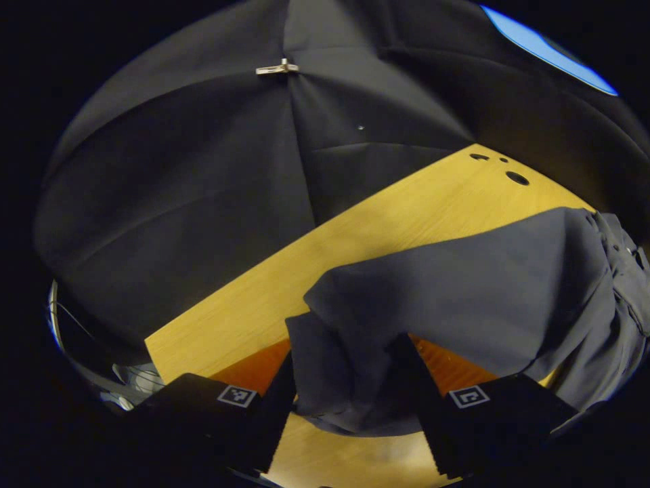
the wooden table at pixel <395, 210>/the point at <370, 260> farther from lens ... The wooden table at pixel <395, 210>.
